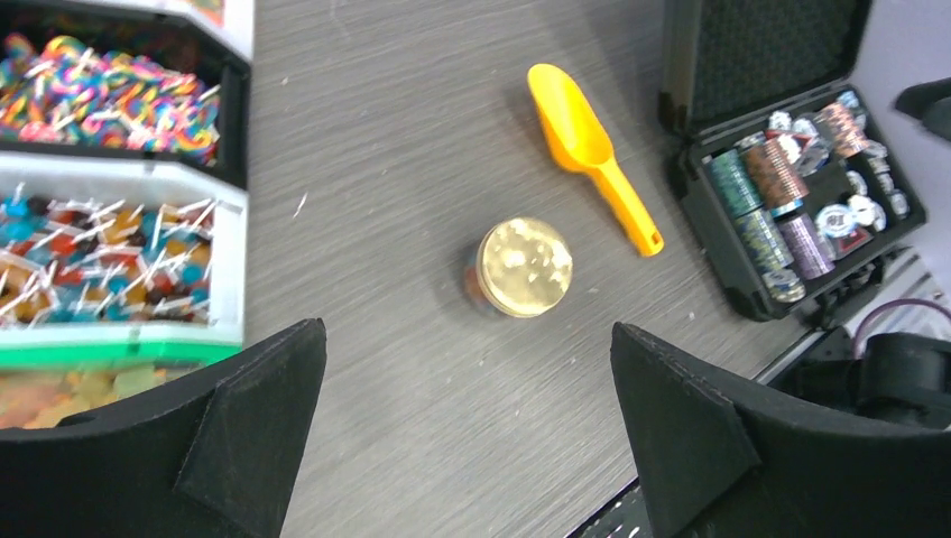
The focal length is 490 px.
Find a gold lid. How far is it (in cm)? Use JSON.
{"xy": [526, 267], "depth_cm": 40.7}
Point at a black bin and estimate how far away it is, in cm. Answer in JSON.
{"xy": [111, 100], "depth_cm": 35.6}
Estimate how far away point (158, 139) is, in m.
0.36
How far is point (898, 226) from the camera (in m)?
0.61
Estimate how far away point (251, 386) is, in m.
0.10
